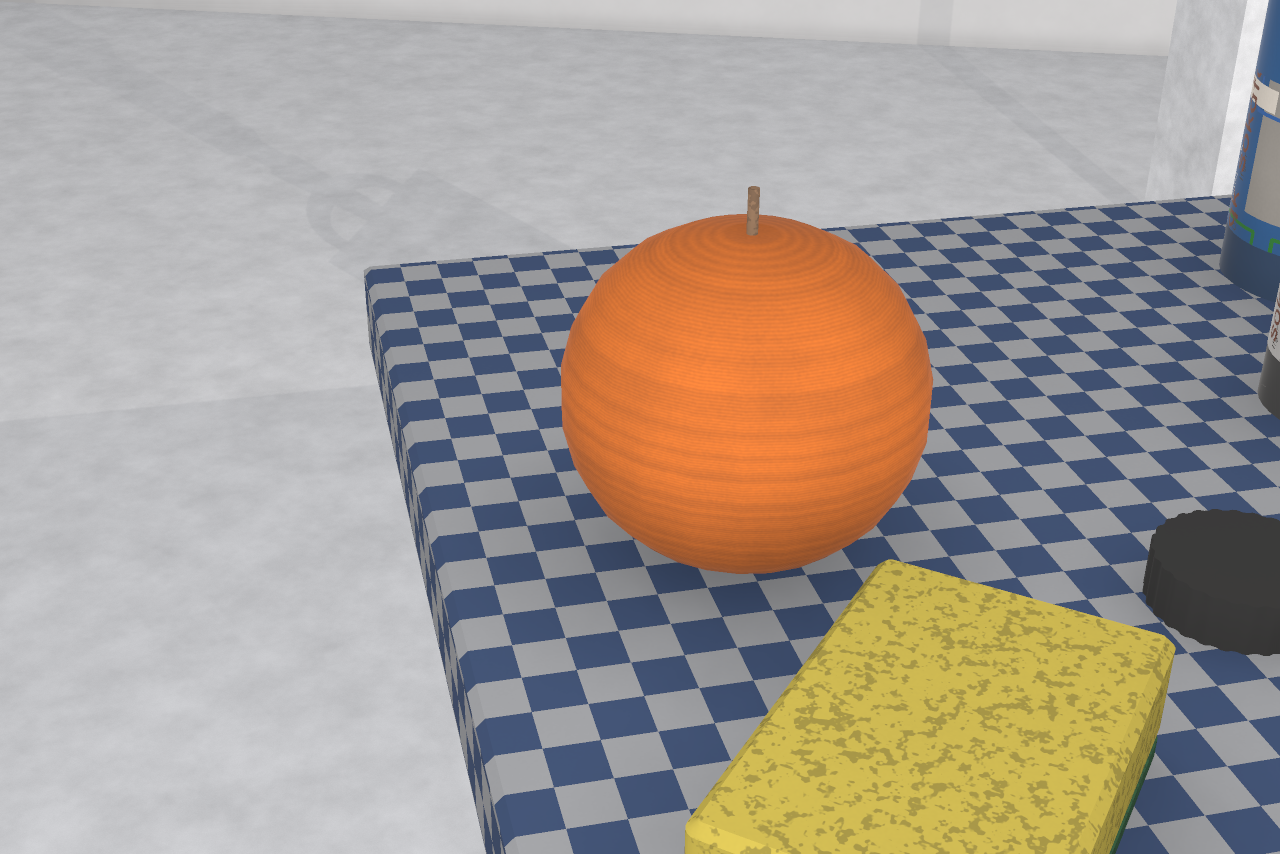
Prompt: Need the farther of the point at (x=394, y=289) and the point at (x=867, y=263) from the camera.
Response: point at (x=394, y=289)

Prompt: please estimate depth for the point at (x=80, y=447)
Answer in m. Just the number.
Response: 1.902

Prompt: Which object lies further away from the lens, the point at (x=866, y=355) or the point at (x=829, y=12)?
Response: point at (x=829, y=12)

Prompt: How far is the point at (x=434, y=175) from where the picture was taken in m? Just the number.
Response: 2.704

